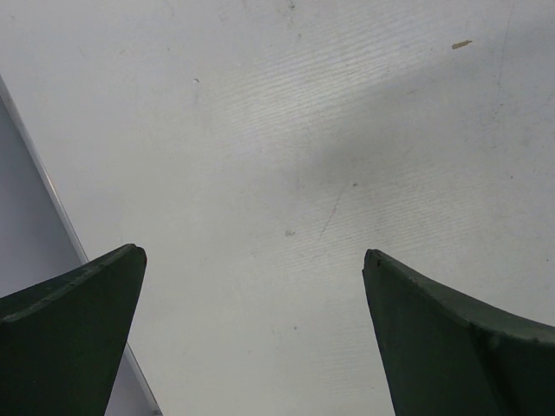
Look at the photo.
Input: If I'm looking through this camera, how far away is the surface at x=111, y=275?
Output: 4.6 in from the camera.
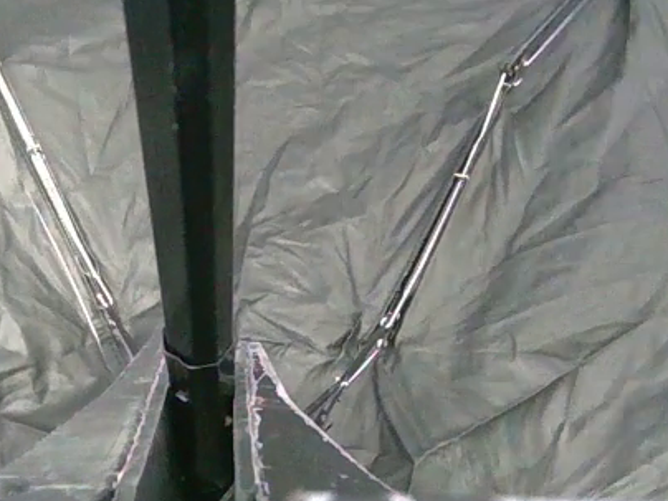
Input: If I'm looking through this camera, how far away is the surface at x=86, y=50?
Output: 12.8 in from the camera.
